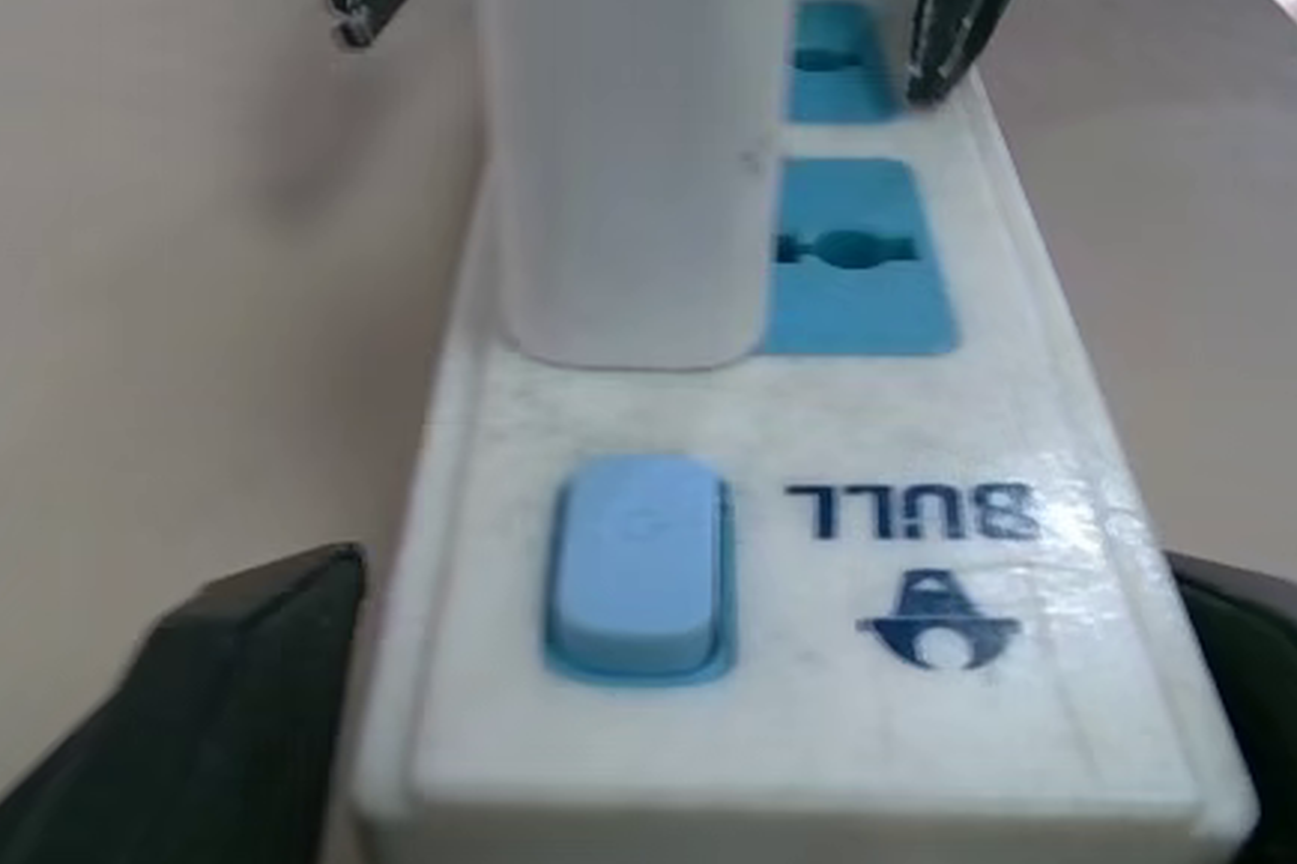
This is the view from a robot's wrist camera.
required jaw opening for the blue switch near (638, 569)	12 millimetres
